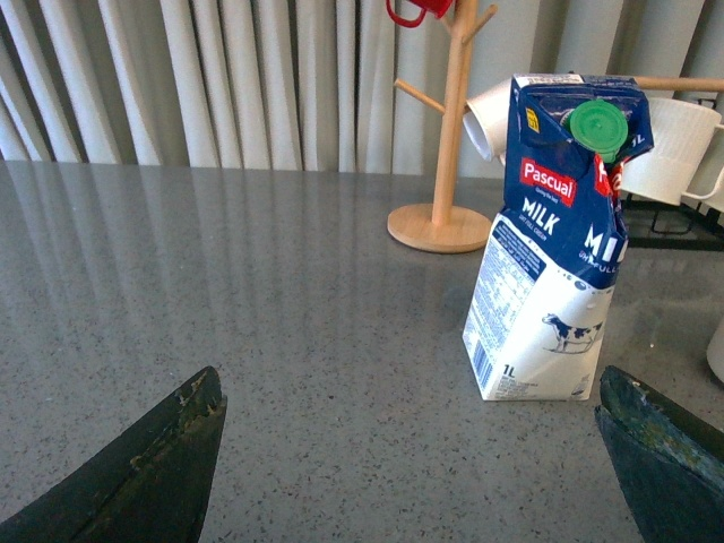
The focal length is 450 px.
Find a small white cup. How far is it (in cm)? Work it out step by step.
Position in the image: (660, 174)
Edge pixels: (665, 203), (693, 104)
Apparent size = sqrt((693 - 665)^2 + (203 - 104)^2) = 103 px
Real size ≈ 9.9 cm
Distance from the camera = focal length * real size / apparent size = 450 * 9.9 / 103 = 43.3 cm
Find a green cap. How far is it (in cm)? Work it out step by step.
Position in the image: (596, 123)
Edge pixels: (578, 105), (619, 146)
Apparent size = sqrt((619 - 578)^2 + (146 - 105)^2) = 58 px
Real size ≈ 3.0 cm
Distance from the camera = focal length * real size / apparent size = 450 * 3.0 / 58 = 23.3 cm
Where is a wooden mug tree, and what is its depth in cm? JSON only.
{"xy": [438, 226], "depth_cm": 53.2}
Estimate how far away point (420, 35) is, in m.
0.633
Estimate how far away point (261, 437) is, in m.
0.268
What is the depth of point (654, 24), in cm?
62.1
